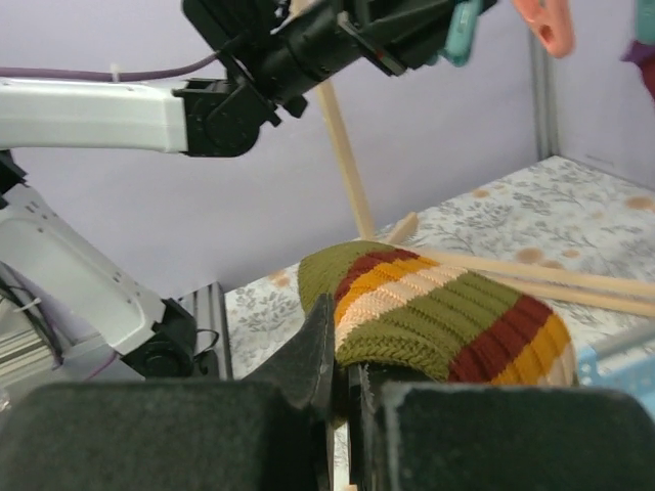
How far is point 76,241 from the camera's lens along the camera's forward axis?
1.490ft

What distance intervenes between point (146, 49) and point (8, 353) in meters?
0.606

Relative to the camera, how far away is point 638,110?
67.6 centimetres

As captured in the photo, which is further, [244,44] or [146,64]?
[146,64]

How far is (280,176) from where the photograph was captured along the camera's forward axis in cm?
80.6

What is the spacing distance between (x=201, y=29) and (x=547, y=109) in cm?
73.3

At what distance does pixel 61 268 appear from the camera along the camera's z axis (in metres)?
0.442

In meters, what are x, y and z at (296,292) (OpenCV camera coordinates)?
(-0.051, 0.078, 0.745)

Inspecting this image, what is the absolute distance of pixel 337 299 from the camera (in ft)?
0.397

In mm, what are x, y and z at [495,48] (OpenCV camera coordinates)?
(310, -363, 802)

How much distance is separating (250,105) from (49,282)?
0.877 feet

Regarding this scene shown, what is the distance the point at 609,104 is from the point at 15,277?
3.277ft

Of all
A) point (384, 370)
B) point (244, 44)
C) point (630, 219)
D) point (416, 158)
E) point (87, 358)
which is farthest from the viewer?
point (416, 158)

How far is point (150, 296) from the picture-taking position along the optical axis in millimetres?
512

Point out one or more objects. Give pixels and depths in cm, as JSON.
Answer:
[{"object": "olive-mustard striped sock", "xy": [430, 312], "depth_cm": 10.7}]

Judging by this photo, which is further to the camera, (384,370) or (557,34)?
(557,34)

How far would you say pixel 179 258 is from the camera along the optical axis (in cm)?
82.3

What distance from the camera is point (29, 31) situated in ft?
2.051
